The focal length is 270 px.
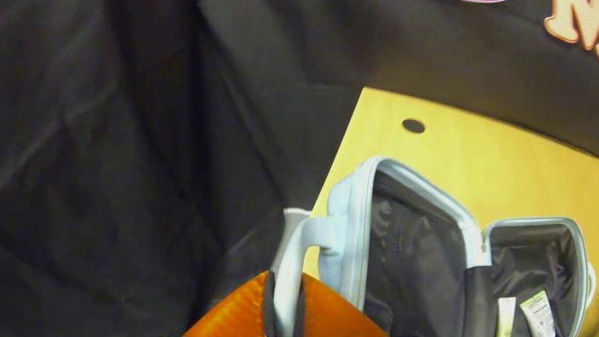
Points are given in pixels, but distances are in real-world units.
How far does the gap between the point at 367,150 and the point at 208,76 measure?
425mm

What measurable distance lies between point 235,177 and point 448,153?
23.72 inches

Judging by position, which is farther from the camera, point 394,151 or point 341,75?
point 341,75

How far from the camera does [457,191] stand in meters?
0.42

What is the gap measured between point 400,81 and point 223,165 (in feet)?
1.80

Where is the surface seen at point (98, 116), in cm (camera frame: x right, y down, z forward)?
(-31.6, -9.3, 31.4)

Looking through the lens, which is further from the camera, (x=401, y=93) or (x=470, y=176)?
(x=401, y=93)

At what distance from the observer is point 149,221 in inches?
18.67

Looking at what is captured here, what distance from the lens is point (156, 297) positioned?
50.5cm

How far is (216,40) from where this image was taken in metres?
0.53

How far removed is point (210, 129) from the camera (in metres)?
0.65

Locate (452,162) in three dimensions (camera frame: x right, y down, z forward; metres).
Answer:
(0.312, -0.014, 0.467)

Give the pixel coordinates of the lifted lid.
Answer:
(356, 225)

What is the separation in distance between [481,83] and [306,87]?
460 millimetres

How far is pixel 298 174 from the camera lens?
96.4cm

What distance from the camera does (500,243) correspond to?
299 mm

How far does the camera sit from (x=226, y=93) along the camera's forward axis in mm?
645
